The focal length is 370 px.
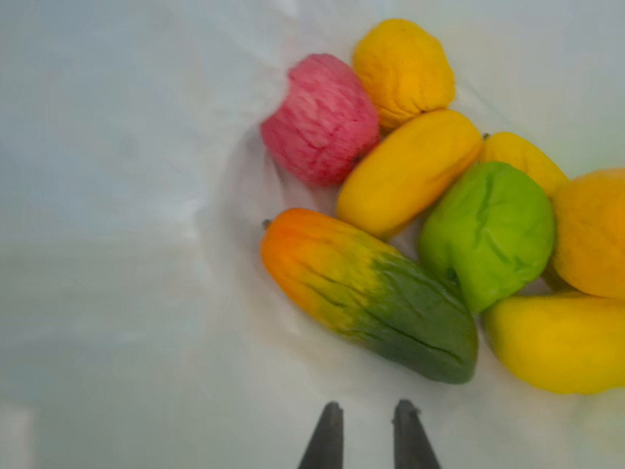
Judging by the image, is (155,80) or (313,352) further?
(155,80)

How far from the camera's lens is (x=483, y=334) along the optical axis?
21.1 centimetres

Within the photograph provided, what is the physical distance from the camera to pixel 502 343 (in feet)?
0.637

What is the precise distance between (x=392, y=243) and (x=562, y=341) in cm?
10.5

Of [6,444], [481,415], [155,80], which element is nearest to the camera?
[6,444]

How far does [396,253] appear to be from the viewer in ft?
0.627

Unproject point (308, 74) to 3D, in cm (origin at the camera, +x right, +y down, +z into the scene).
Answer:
(-0.1, -8.6, 20.6)

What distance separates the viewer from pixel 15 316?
0.627 feet

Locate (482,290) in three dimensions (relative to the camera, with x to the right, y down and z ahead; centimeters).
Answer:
(9.3, 2.8, 18.7)

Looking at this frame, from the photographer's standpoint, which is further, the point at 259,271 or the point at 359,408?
the point at 259,271

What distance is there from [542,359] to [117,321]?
0.705ft

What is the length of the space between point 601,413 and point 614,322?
61 mm

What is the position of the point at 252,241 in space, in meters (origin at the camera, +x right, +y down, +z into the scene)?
(-0.032, 0.003, 0.219)

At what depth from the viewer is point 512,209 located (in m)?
0.181

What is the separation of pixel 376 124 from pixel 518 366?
15.3cm

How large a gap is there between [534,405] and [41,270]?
27.0 cm

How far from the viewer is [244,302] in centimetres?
20.5

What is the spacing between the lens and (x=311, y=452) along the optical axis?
0.258 ft

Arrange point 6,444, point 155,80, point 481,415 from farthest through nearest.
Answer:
point 155,80
point 481,415
point 6,444

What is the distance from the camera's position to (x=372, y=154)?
203 mm

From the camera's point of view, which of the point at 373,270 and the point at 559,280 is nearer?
the point at 373,270

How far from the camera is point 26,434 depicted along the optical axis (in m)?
0.174

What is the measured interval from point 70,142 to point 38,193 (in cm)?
3.3
